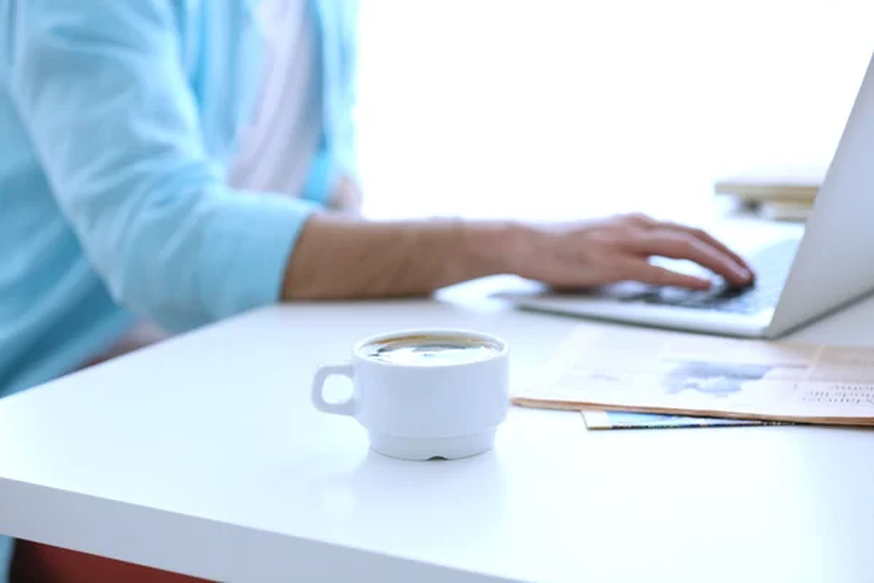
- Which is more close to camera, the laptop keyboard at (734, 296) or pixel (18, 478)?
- Pixel (18, 478)
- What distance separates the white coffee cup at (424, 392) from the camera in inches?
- 31.5 inches
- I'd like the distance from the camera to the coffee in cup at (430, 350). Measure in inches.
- 33.1 inches
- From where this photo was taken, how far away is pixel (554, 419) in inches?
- 33.9 inches
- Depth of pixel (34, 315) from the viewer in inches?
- 50.6 inches
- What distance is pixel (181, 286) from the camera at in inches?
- 44.6 inches
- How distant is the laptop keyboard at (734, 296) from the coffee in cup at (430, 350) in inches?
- 13.1 inches
